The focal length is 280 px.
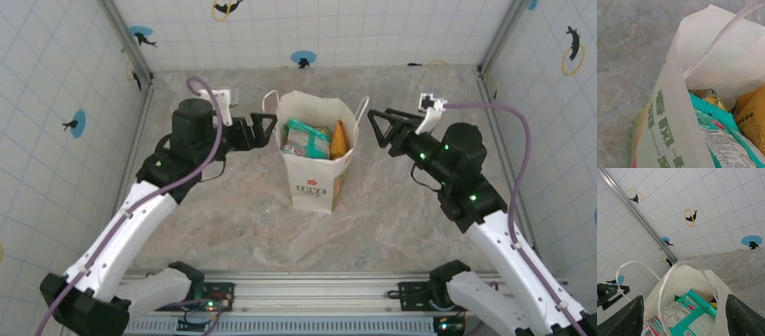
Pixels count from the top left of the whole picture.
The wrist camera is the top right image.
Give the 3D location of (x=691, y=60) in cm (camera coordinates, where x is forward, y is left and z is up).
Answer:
(25.1, -1.0, 2.1)

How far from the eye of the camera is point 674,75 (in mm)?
178

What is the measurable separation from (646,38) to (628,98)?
0.417 feet

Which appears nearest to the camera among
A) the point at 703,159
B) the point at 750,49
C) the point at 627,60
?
the point at 703,159

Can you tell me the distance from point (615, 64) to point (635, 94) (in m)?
0.06

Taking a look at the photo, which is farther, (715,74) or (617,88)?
(617,88)

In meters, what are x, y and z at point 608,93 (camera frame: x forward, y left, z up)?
(0.430, 0.108, -0.013)

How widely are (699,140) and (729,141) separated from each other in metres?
0.07

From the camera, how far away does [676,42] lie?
0.18 meters

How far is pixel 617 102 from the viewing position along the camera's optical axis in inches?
16.89

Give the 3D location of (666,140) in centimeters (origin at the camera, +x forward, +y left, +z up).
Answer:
(20.2, 1.0, -4.0)

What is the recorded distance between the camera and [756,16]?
0.70 m

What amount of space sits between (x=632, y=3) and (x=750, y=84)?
320 mm

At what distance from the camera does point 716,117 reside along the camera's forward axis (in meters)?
0.29

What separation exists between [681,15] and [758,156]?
40.1cm

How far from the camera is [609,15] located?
0.50 meters

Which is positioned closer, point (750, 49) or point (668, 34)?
point (750, 49)

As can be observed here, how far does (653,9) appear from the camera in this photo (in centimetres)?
55.6

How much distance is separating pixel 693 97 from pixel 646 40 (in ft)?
0.88

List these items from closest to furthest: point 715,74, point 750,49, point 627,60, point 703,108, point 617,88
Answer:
point 750,49
point 703,108
point 715,74
point 617,88
point 627,60

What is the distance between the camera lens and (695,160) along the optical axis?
166mm

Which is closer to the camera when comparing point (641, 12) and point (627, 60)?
point (627, 60)

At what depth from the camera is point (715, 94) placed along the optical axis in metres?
0.34
